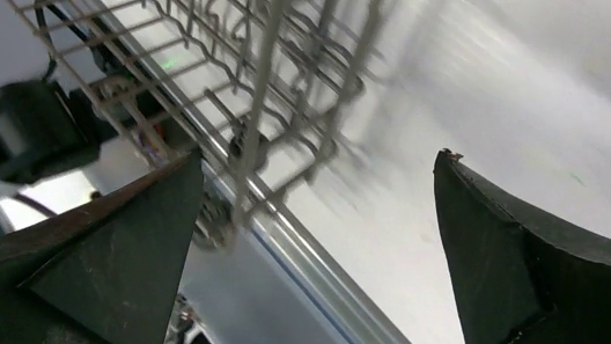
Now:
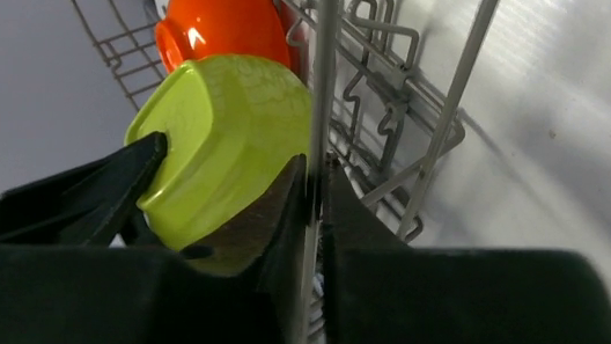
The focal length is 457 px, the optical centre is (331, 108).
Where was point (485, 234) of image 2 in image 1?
[437, 70]
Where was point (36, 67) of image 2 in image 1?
out of view
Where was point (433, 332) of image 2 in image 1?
on the gripper
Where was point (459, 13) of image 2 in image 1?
out of view
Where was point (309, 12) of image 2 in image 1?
out of view
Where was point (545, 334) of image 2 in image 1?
on the gripper
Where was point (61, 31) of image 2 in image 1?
out of view
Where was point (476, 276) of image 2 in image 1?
on the gripper
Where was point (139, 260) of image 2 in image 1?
on the gripper
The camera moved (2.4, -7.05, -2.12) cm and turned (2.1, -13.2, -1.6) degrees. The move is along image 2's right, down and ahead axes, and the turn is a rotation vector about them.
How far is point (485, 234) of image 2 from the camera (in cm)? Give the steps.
Match in image 1: (437, 70)
Lens distortion: small
Without the rotation = (437, 70) rotated by (-2.1, 13.2, 1.6) degrees = (557, 89)
Disparity in y = 89 - 234 = -145 px
Pixels from centre = 89 - 108 = -19 px
Depth = (focal length × move down - pixels from centre × move ahead) / disparity = (457 × (-7.05) - (-19) × (-2.12)) / (-145) = (-3221.85 - 40.28) / (-145) = -3262.13 / (-145) = 22.5 cm
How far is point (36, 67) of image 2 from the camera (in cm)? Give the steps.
Match in image 1: out of view, so can't triangulate
Depth by eye ≈ 61.7 cm
